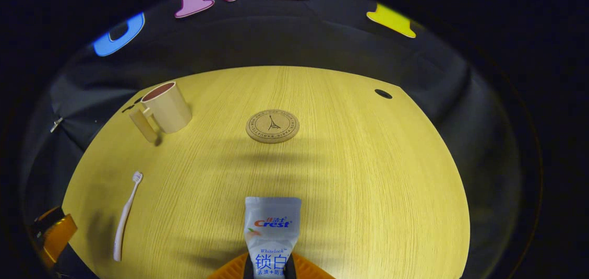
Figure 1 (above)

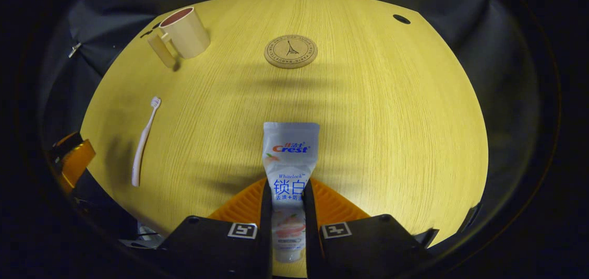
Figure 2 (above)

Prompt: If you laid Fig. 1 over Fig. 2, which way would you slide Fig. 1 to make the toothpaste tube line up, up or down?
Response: Up.

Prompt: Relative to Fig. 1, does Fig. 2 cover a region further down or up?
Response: Down.

